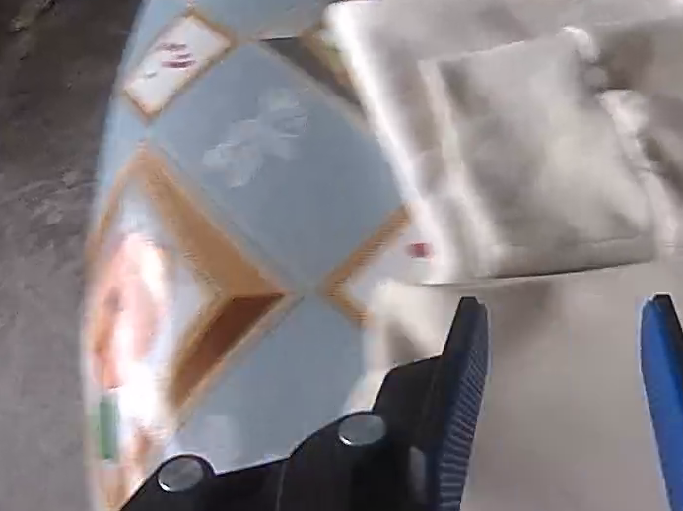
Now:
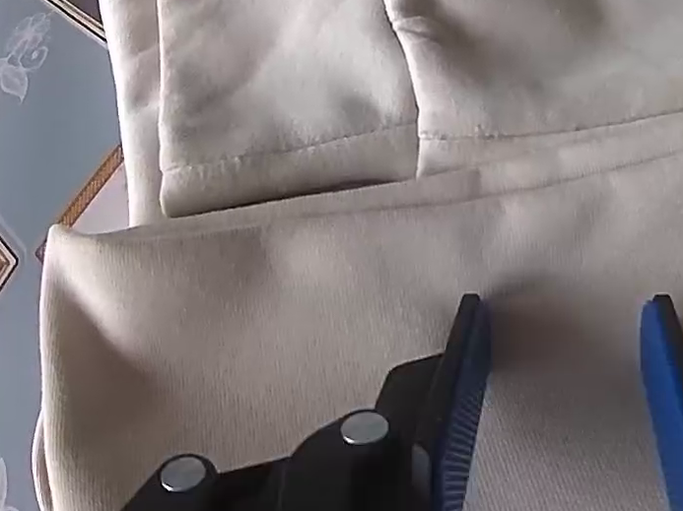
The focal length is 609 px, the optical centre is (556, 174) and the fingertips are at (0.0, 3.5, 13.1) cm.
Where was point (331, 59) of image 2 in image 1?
[594, 182]
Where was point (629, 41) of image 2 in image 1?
out of view
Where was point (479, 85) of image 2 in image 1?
out of view
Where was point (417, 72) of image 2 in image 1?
[657, 200]
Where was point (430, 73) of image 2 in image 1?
[666, 202]
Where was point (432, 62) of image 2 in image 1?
[666, 194]
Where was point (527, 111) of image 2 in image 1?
out of view
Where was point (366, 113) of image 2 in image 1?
[629, 225]
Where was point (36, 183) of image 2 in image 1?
[319, 234]
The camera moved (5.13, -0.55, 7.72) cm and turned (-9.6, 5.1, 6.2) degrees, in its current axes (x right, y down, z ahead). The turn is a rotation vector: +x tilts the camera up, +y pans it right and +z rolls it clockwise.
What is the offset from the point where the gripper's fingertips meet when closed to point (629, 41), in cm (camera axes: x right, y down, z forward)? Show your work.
In image 1: out of view, so can't triangulate
Depth: about 17.7 cm
Right of the camera = (x - centre x) * depth / focal length = (629 - 556) * 17.7 / 609 = 2.1 cm
Down from the camera = (y - centre y) * depth / focal length = (41 - 174) * 17.7 / 609 = -3.9 cm
Offset = (right, down, depth) - fingertips = (2.1, -3.9, 17.7) - (0.0, 3.5, 13.1) = (2.1, -7.4, 4.6) cm
Would the fingertips close on that exact spot? no
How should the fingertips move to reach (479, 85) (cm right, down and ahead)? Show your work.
In image 1: out of view, so can't triangulate
Depth: about 14.6 cm
Right of the camera = (x - centre x) * depth / focal length = (479 - 556) * 14.6 / 609 = -1.8 cm
Down from the camera = (y - centre y) * depth / focal length = (85 - 174) * 14.6 / 609 = -2.1 cm
Offset = (right, down, depth) - fingertips = (-1.8, -2.1, 14.6) - (0.0, 3.5, 13.1) = (-1.8, -5.6, 1.5) cm
Would the fingertips close on that exact spot? no
